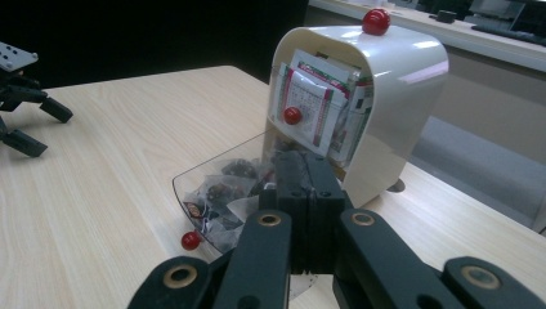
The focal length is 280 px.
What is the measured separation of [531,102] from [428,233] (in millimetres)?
1207

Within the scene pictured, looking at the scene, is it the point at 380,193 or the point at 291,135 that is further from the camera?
the point at 380,193

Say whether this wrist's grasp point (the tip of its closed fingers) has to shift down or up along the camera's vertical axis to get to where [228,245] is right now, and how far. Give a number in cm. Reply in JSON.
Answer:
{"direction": "down", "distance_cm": 7.2}

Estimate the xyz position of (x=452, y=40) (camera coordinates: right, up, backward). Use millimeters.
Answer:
(800, 505, -1232)

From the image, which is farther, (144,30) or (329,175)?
(144,30)

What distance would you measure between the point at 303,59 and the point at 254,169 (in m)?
0.13

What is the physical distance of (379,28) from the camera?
10.35 inches

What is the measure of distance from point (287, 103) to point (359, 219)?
22.0cm

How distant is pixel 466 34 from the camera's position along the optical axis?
119.3 centimetres

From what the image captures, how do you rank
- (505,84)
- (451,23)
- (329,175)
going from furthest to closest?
(451,23)
(505,84)
(329,175)

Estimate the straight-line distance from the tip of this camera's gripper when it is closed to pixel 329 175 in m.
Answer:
0.02

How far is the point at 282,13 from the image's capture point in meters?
1.01

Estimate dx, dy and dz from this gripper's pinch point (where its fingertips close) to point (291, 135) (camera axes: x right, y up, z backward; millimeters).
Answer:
(11, 26, -182)

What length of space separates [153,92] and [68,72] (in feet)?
0.79

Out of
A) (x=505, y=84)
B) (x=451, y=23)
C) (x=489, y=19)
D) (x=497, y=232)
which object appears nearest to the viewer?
(x=497, y=232)

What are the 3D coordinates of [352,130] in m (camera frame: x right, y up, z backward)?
(0.070, 0.021, -0.247)

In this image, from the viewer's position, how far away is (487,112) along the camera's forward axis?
125.3 cm

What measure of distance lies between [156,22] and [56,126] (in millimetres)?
418

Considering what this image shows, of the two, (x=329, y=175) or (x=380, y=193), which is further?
(x=380, y=193)

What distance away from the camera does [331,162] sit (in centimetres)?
27.1

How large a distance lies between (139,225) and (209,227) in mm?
99

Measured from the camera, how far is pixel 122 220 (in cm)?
31.0

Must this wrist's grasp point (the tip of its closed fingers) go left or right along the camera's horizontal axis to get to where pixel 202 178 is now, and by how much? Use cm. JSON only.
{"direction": "left", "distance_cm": 8.2}

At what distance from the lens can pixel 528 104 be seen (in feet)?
3.76

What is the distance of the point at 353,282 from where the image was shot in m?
0.07

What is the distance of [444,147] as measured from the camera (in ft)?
5.71

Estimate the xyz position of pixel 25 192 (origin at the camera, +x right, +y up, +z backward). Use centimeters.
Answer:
(-28.9, -4.5, -32.5)
